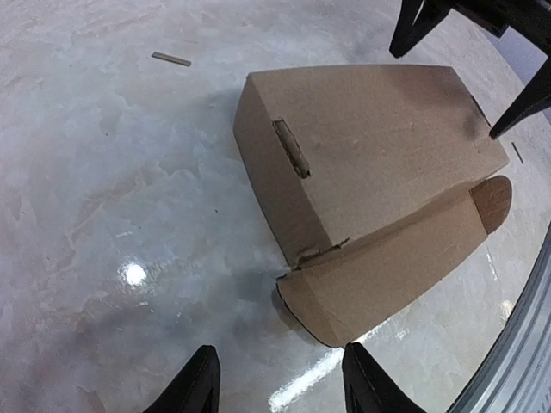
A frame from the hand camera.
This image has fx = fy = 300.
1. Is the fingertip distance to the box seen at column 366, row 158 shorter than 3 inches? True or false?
False.
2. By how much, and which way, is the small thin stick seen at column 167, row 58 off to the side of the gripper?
Left: 3.0 inches.
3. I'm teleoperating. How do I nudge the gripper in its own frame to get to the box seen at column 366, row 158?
Right: 1.6 inches, up: 1.9 inches, forward: 2.7 inches.
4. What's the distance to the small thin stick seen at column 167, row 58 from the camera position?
7.4 inches.
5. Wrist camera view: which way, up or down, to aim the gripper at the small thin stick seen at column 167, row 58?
Up.
